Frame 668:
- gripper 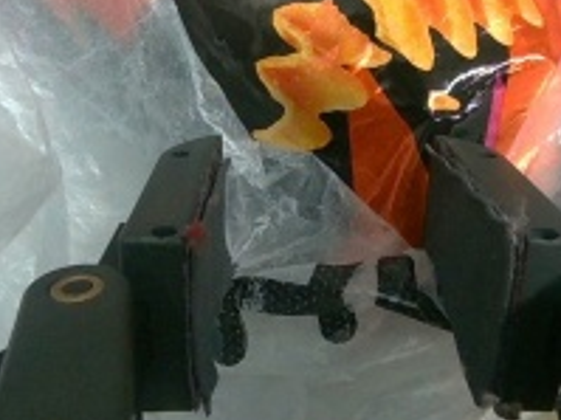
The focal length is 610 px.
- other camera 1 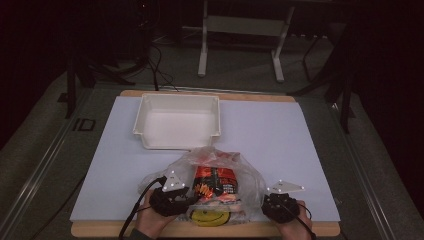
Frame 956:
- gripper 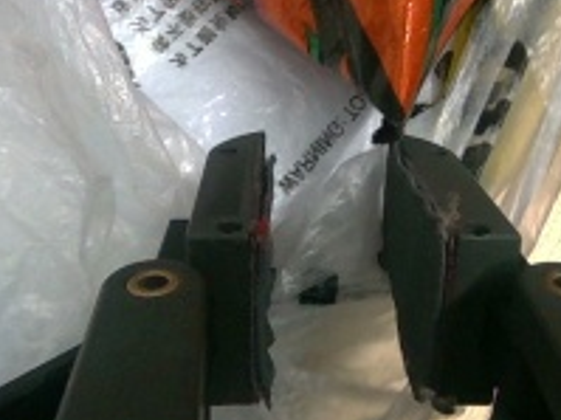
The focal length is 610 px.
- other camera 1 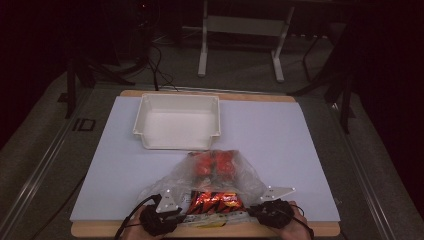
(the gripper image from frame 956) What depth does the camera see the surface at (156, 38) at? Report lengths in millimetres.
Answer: 135 mm
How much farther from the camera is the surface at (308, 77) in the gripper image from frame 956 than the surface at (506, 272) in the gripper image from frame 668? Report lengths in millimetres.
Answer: 55 mm
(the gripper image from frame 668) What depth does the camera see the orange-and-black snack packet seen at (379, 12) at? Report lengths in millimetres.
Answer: 108 mm
